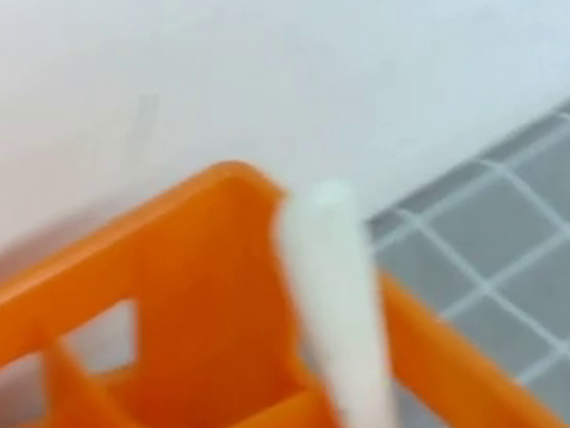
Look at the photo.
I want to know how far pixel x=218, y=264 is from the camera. The depth of pixel x=218, y=264 is 14.9 inches.
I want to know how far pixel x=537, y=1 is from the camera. The depth of pixel x=537, y=1 is 18.8 inches.
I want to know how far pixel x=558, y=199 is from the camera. The depth of pixel x=558, y=199 is 21.2 inches.
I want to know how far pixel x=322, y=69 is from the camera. The depth of pixel x=322, y=69 is 16.7 inches.
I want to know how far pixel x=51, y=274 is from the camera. The depth of pixel x=51, y=274 is 13.2 inches.
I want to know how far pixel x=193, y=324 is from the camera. The depth of pixel x=193, y=324 is 15.3 inches.
